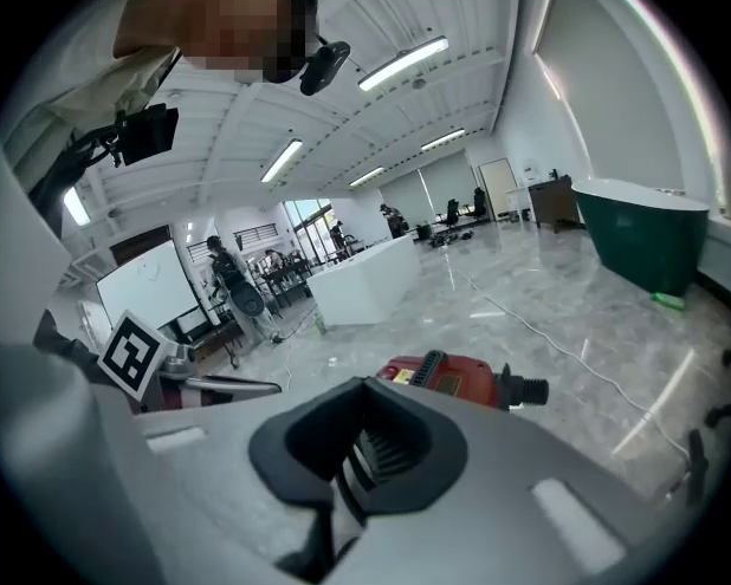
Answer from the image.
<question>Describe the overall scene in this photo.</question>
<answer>This is a fisheye view of a large, bright indoor space with a shiny marbled floor and a white ceiling with long lights. A dark green bathtub stands on the right, a white block-shaped counter is near the middle, and desks and equipment are further back. Part of a gripper and a red object with a black threaded end are in the foreground.</answer>
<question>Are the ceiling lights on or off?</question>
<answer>They are on.</answer>
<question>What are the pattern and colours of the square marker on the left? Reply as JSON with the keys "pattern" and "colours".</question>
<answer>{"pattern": "blocky fiducial marker", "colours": ["black", "white"]}</answer>
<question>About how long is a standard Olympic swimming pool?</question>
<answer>50 metres</answer>
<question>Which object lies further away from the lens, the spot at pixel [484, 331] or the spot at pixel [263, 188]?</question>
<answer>the spot at pixel [263, 188]</answer>
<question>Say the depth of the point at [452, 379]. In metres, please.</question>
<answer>0.28 m</answer>
